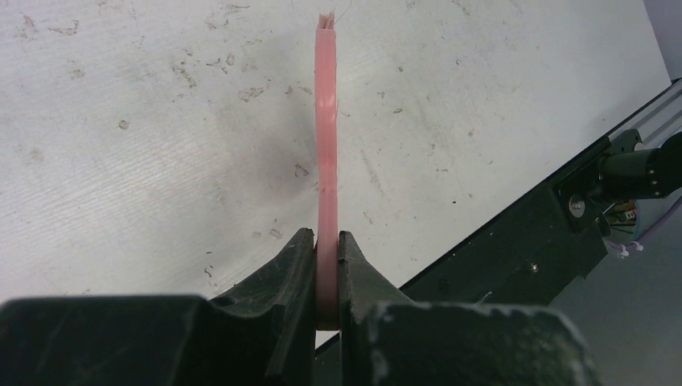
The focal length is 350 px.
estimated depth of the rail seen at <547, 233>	16.8 inches.
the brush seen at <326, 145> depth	6.2 inches.
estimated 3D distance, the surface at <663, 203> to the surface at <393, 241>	19.0 inches.
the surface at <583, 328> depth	17.4 inches.
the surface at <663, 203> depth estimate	20.8 inches.
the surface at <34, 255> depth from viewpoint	9.3 inches.
